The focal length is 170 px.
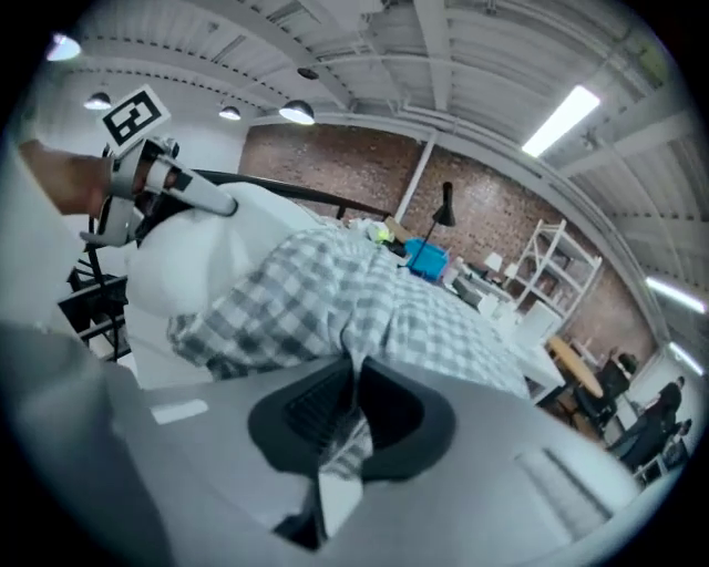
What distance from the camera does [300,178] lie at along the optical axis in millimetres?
3549

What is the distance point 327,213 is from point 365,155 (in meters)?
1.42

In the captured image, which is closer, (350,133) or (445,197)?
(445,197)

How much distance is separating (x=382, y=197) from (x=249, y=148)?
16.492ft

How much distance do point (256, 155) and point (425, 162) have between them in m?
4.98

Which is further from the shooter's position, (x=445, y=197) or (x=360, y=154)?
(x=360, y=154)

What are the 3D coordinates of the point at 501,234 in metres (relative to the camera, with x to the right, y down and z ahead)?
(2.294, -0.662, 2.123)

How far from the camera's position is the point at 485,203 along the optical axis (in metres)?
2.13

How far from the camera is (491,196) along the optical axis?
2.06 metres

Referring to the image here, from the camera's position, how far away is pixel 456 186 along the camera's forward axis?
7.440ft

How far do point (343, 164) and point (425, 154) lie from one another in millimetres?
1612

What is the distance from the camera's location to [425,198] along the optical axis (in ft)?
8.33

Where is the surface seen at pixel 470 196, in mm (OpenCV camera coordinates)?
(1809, -1266, 2216)

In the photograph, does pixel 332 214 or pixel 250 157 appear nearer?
pixel 332 214

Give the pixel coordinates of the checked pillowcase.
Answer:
(365, 298)

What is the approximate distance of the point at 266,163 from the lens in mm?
3930

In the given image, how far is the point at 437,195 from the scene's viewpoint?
8.024 feet

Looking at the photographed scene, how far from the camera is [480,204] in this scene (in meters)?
2.17
